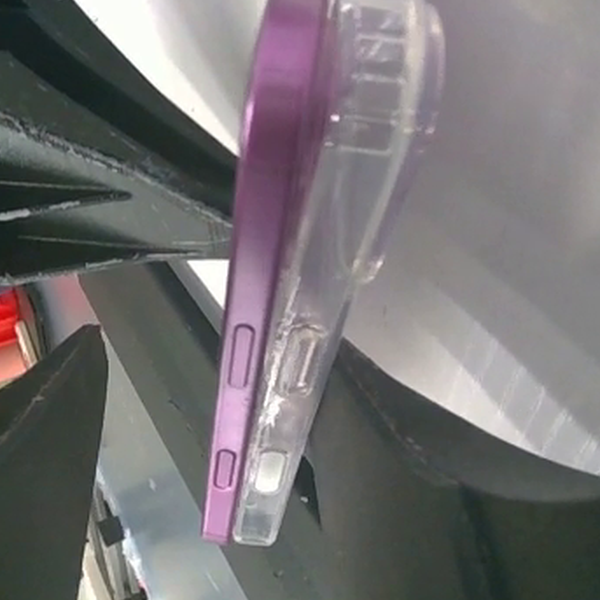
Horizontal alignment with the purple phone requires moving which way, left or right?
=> right
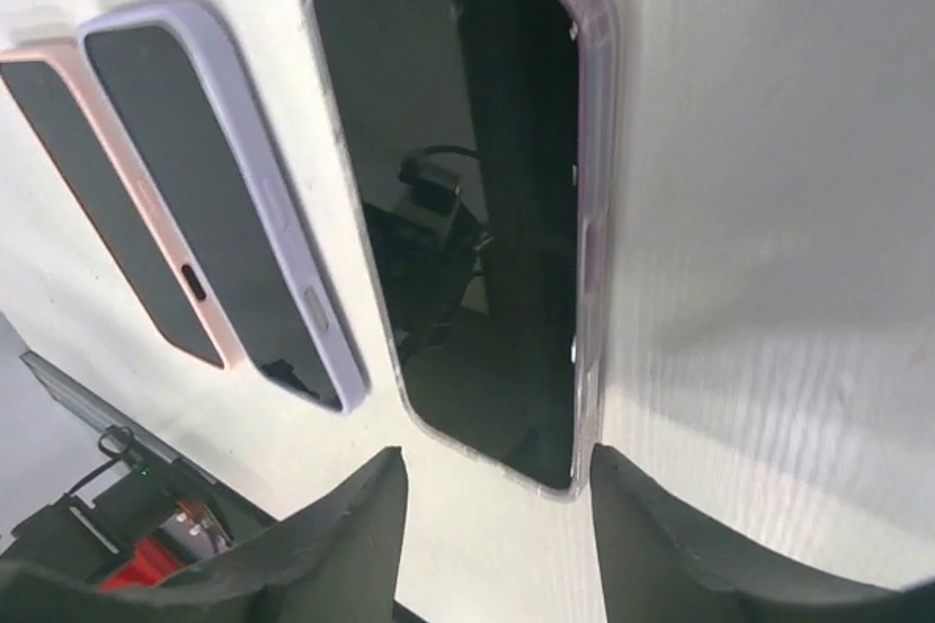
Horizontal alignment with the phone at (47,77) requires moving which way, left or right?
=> left
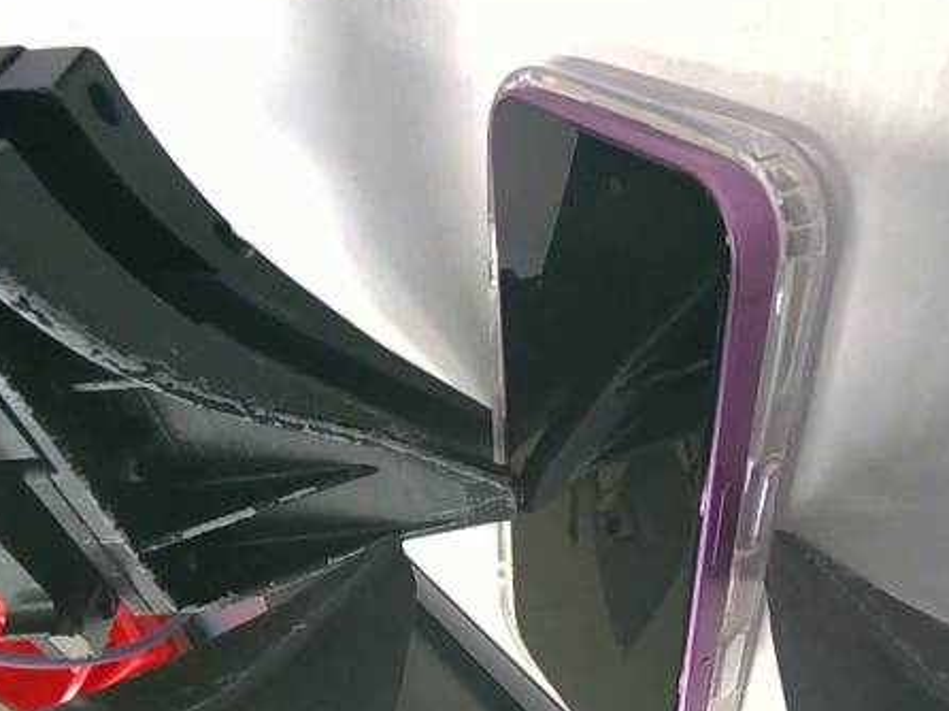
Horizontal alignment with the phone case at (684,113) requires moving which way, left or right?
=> right
